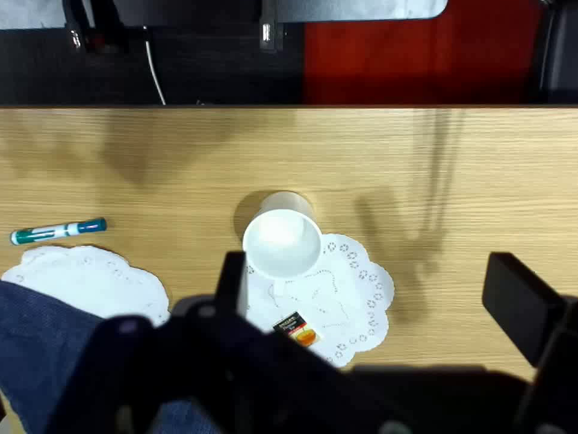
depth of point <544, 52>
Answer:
Somewhere near 110.9 centimeters.
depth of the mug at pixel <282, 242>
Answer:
Somewhere near 59.2 centimeters.
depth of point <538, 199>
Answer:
Somewhere near 60.2 centimeters.
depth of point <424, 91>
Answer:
Somewhere near 129.1 centimeters.
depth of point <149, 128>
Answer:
Somewhere near 54.7 centimeters.
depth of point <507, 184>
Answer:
Somewhere near 59.2 centimeters.
